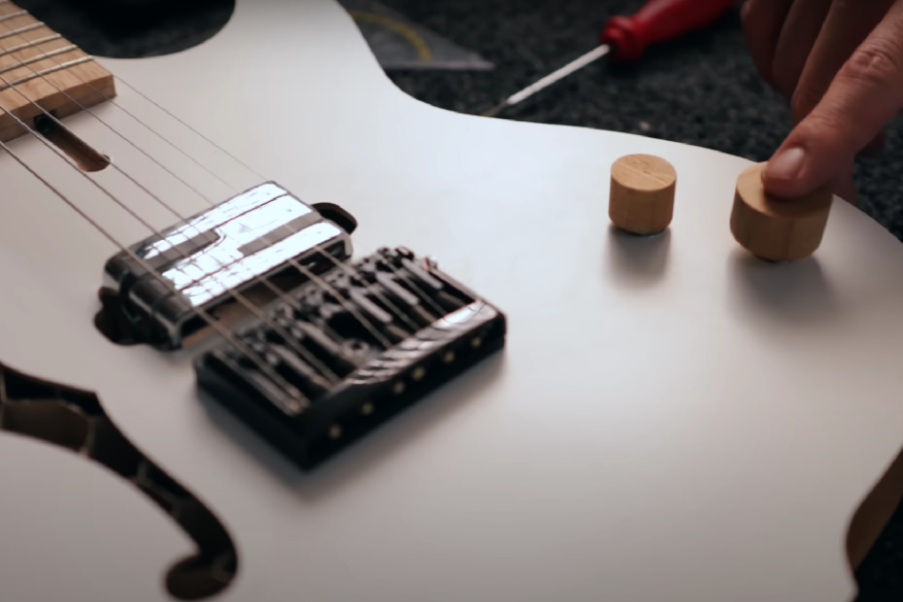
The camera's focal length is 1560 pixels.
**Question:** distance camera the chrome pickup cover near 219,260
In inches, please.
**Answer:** 17.2 in.

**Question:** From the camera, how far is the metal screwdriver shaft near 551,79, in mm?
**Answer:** 655 mm.

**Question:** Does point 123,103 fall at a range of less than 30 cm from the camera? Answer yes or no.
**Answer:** No.

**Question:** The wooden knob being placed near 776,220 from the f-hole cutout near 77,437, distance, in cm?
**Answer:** 20.0 cm.

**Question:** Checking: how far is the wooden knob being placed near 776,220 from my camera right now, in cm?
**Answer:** 42.9 cm.

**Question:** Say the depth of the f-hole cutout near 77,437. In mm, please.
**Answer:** 419 mm.

